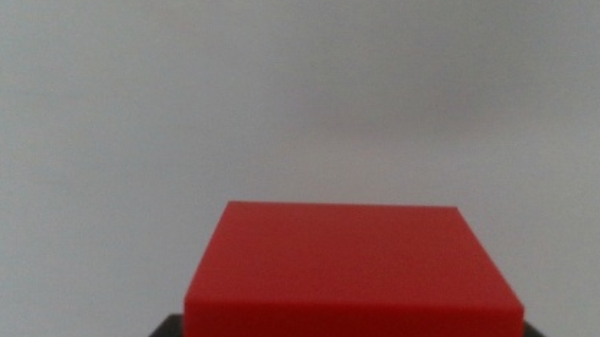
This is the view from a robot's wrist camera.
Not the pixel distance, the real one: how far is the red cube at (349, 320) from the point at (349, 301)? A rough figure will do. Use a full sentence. Measured in 3D, the distance from the red cube at (349, 320) to the point at (349, 301) is 3mm.
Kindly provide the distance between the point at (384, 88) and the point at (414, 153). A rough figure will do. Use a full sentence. distance from the point at (384, 88) to the point at (414, 153) is roughly 21mm
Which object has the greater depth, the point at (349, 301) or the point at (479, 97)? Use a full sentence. Of the pair the point at (349, 301) and the point at (479, 97), the one farther out is the point at (479, 97).
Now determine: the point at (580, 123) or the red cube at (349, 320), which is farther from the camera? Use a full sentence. Measured from the camera, the farther of the point at (580, 123) and the red cube at (349, 320) is the point at (580, 123).
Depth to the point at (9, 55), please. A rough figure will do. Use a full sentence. In this image, the depth of the point at (9, 55) is roughly 192mm.
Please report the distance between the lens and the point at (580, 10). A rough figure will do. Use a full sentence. The camera sees the point at (580, 10) at a depth of 182mm.
